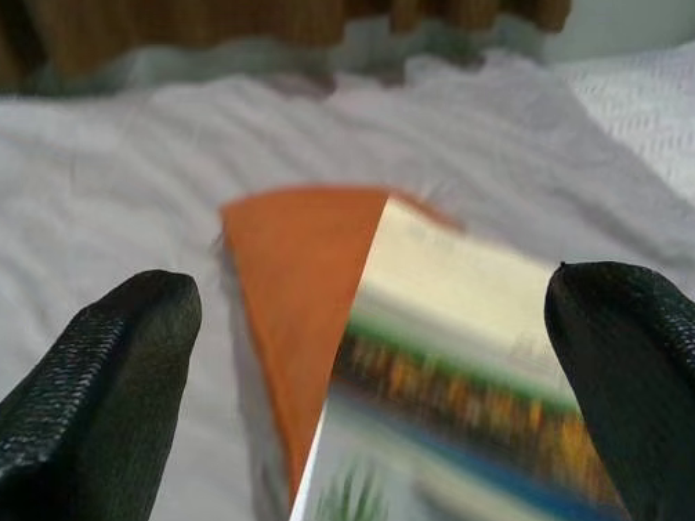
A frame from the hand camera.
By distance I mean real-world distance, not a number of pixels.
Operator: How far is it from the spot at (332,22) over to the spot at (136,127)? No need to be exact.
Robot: A straight line from the spot at (332,22) to the spot at (136,127) would be 34 centimetres long.
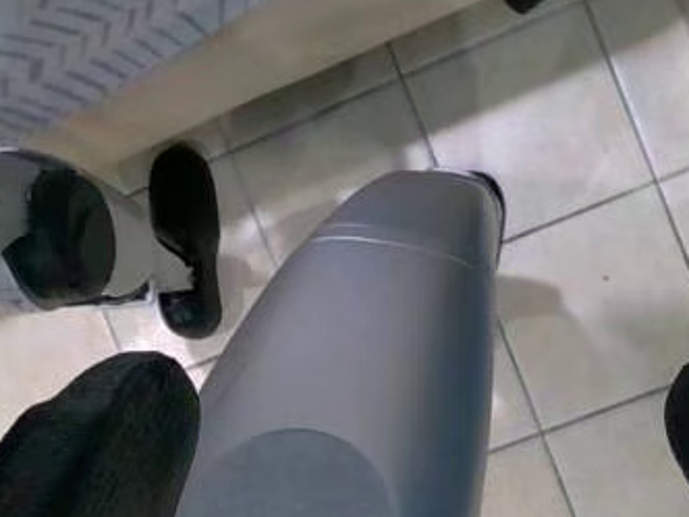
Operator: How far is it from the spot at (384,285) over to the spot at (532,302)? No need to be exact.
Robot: A straight line from the spot at (384,285) to the spot at (532,302) would be 51 centimetres long.
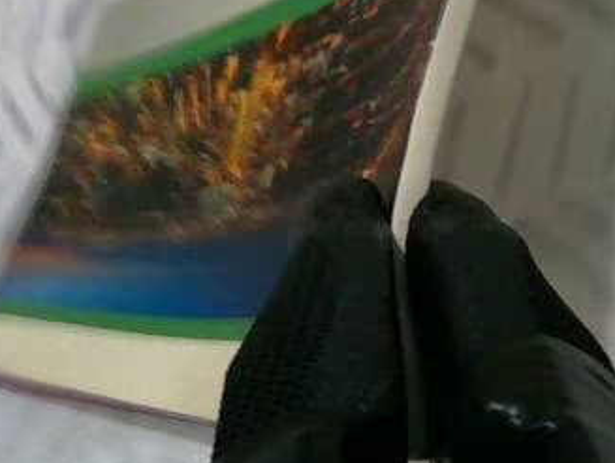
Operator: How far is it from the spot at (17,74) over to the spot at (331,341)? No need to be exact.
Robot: A straight line from the spot at (17,74) to the spot at (331,341) would be 24 centimetres long.
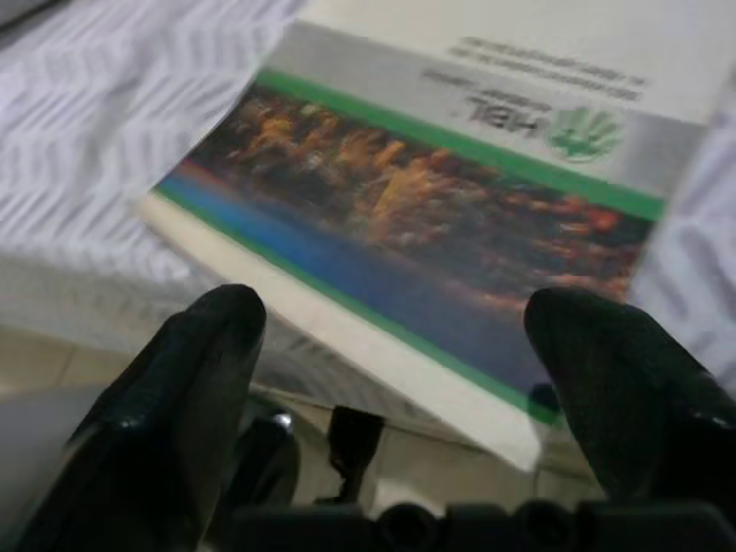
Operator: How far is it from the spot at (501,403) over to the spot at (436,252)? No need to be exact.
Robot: A straight line from the spot at (501,403) to the spot at (436,252) would be 6 centimetres long.
